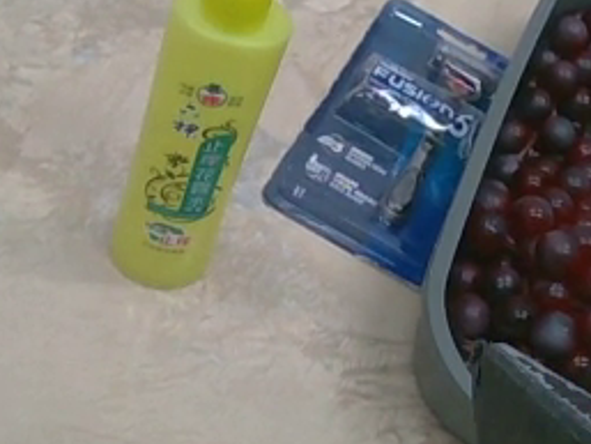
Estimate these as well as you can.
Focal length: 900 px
- Distance of the surface at [148, 65] from the lens? (in centimeters)
= 50.4
- Tell me how far into the scene the surface at [203, 401] sits, measured from the camera. (in centimeters)
= 40.9
- What's the distance to the surface at [100, 435] from the camera position? (in centimeters)
= 38.7
- Tell me the distance between the camera and the surface at [300, 21]. (in centimeters)
= 55.7
